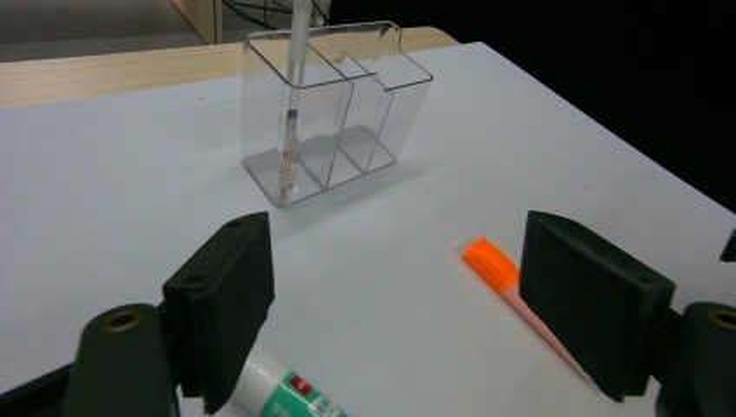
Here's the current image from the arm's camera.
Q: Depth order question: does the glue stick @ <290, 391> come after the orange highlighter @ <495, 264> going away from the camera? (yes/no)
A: No.
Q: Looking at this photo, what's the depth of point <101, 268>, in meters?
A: 0.213m.
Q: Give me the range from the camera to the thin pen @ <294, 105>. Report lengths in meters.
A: 0.213m.
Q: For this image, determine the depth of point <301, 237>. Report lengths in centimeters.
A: 26.4cm.
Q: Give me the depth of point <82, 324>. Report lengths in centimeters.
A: 19.3cm.
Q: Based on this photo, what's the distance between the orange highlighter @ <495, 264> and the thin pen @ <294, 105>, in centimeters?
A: 17.8cm.
